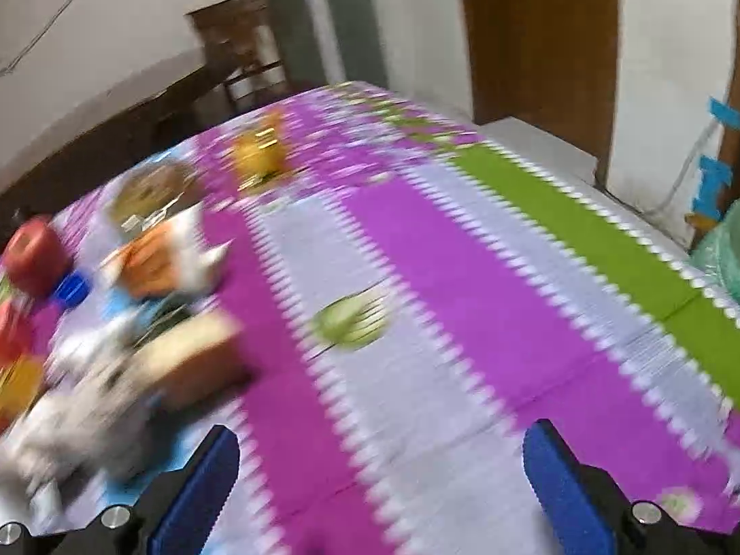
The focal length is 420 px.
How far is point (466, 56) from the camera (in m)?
1.829
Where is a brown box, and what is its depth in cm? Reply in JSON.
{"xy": [194, 355], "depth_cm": 17.9}
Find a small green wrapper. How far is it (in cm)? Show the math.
Pixel: (351, 317)
Endpoints: (312, 336), (388, 310)
Apparent size = √((388 - 312)² + (336 - 310)²) = 80 px
Physical size ≈ 4.0 cm
Distance = focal length × physical size / apparent size = 420 × 4.0 / 80 = 21.0 cm
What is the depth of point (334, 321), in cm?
21.4
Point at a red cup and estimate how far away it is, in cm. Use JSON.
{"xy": [35, 256], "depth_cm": 28.3}
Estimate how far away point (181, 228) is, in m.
0.234
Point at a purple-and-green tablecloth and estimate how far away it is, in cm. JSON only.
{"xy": [445, 350], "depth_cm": 18.9}
